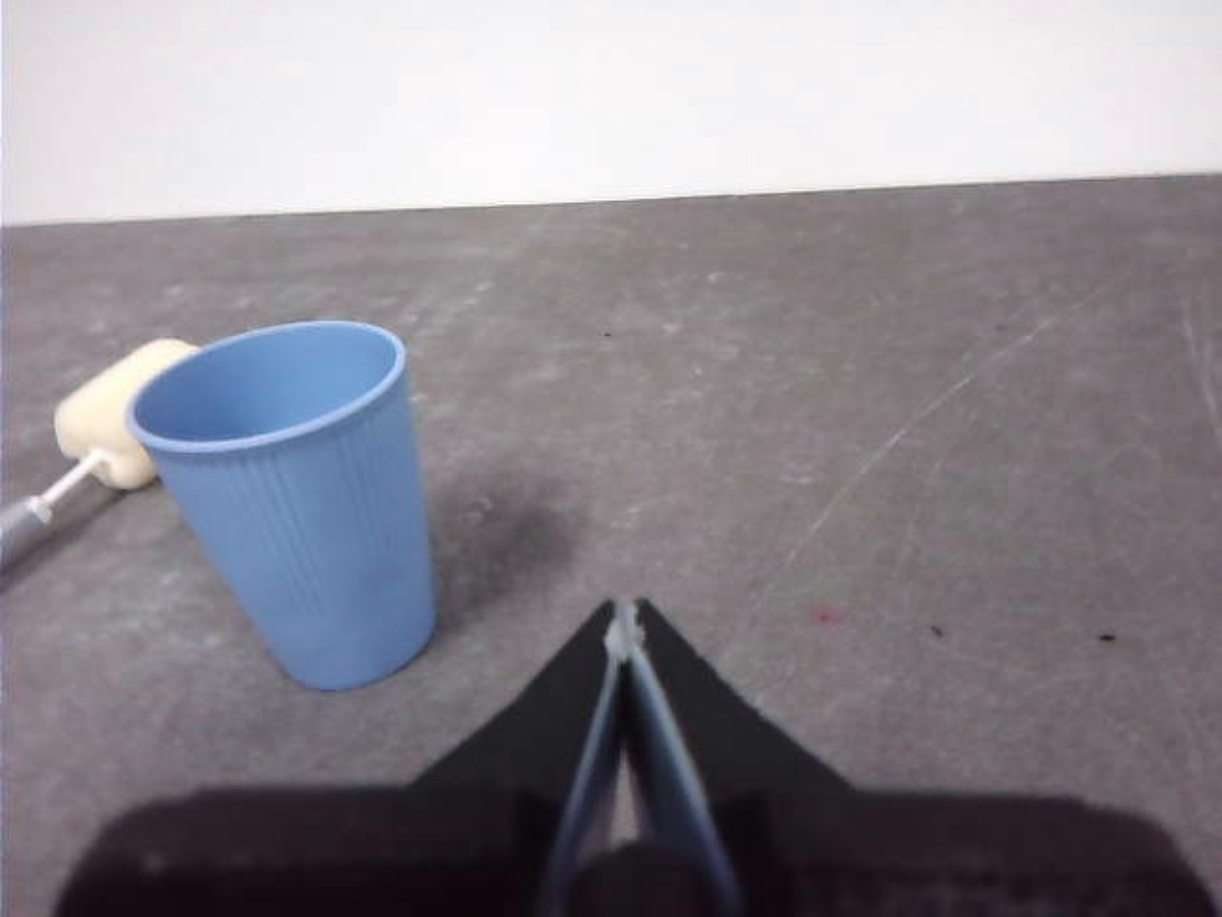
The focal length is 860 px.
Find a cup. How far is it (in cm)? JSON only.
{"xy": [277, 438], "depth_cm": 22.9}
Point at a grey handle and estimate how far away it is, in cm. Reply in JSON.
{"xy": [27, 516], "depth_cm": 37.3}
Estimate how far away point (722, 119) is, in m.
0.696
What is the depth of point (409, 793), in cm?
4.6
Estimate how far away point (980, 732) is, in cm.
25.3
